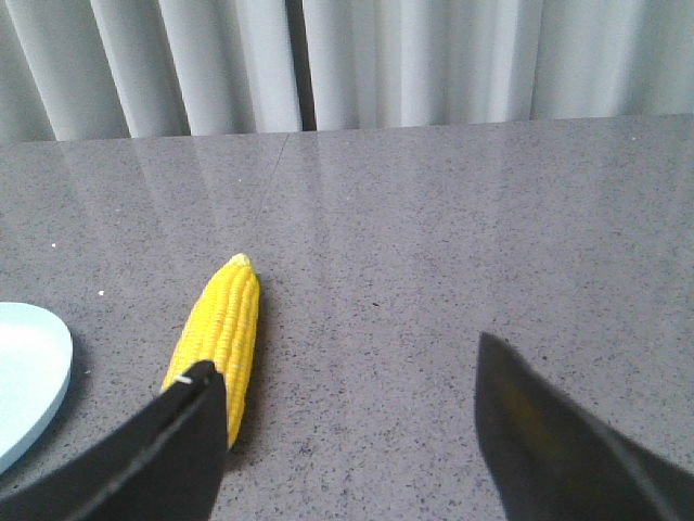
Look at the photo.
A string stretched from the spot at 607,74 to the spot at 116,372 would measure 636 mm.
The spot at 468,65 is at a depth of 675 mm.
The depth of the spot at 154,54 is 702 mm.
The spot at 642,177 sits 555 mm from the camera.
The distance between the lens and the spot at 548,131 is 668 mm.
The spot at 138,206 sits 582 mm from the camera.
